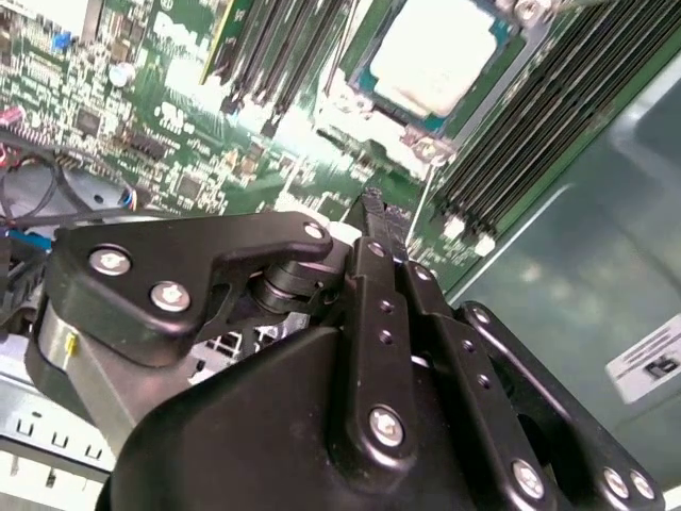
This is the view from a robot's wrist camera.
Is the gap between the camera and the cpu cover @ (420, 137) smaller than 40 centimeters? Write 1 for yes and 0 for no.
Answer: 1
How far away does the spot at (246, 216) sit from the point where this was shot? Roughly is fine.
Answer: 11 centimeters
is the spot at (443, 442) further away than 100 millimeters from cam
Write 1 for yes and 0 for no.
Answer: 0
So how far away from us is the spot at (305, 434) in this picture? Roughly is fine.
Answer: 6 centimeters
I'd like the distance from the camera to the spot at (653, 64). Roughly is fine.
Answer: 18 centimeters
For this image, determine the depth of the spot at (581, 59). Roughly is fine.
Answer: 18 centimeters
